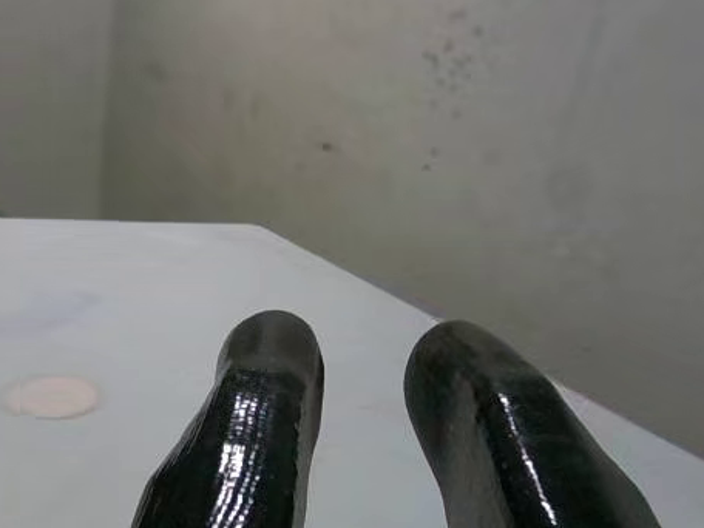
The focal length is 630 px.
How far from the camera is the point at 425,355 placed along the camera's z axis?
0.310ft

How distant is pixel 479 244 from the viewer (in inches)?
32.13

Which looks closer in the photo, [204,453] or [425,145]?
[204,453]

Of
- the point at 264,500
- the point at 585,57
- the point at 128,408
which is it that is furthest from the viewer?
the point at 585,57

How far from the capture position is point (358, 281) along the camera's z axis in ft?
2.492

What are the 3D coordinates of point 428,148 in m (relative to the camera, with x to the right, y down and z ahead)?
(0.101, -0.152, 0.849)

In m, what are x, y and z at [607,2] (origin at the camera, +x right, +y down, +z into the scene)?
(0.290, -0.297, 0.741)

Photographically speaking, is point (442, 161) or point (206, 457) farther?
point (442, 161)

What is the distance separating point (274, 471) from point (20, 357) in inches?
15.45

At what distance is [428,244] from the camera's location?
85.4cm

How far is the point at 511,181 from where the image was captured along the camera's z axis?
2.608 feet

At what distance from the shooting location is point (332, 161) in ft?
3.177

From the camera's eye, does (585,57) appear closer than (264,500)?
No

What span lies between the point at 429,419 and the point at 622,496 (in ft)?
0.110

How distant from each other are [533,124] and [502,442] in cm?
76.6

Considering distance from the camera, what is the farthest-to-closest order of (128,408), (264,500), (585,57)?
(585,57) > (128,408) > (264,500)

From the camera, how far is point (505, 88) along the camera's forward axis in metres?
0.795

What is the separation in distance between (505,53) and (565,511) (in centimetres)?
80.4

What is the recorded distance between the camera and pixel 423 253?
2.815 ft

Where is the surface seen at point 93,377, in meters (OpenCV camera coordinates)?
(-0.165, 0.072, 0.390)

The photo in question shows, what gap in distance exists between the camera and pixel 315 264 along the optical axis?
0.773m

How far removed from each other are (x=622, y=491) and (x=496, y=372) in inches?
0.78

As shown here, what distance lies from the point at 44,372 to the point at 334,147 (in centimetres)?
65.1
